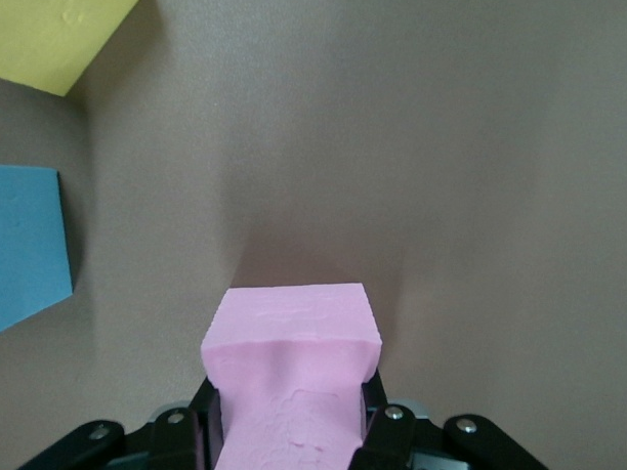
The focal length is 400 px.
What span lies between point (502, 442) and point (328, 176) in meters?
0.121

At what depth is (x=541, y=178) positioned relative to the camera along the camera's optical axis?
182mm

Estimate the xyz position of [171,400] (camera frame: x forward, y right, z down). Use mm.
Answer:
(197, -70, 82)

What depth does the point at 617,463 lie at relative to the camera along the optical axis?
208 millimetres

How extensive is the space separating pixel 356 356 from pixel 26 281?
131 mm

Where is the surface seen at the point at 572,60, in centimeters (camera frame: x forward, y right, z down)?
(17.4, 11.6, -7.8)

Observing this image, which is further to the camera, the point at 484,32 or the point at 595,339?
the point at 595,339

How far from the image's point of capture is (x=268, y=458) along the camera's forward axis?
0.421 ft

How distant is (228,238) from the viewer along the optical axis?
0.184m

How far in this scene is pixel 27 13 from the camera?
0.424 feet

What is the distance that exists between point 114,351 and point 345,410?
0.124 meters

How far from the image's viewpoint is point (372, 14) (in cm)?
16.9

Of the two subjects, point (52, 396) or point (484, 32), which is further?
point (52, 396)

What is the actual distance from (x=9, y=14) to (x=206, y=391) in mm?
134

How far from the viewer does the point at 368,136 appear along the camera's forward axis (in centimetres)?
17.8

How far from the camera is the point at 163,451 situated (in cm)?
9.4

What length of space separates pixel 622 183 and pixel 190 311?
214 millimetres

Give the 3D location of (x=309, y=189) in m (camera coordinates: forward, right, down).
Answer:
(0.181, -0.002, -0.021)

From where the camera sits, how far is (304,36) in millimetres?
170

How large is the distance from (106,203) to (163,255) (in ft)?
0.114
